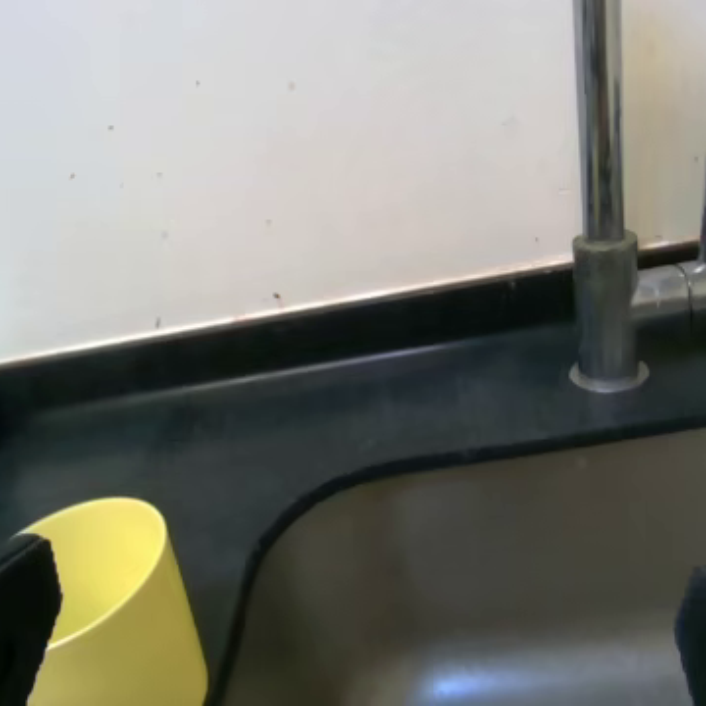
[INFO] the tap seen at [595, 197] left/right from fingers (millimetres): 124 to the right
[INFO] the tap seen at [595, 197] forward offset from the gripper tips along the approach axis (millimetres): 299
